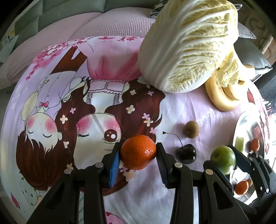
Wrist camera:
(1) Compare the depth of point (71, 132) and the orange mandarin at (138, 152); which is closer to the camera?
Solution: The orange mandarin at (138, 152) is closer to the camera.
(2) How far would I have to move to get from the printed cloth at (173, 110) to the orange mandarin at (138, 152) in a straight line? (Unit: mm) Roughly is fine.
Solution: roughly 100 millimetres
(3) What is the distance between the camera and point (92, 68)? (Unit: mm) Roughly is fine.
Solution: Looks like 181 millimetres.
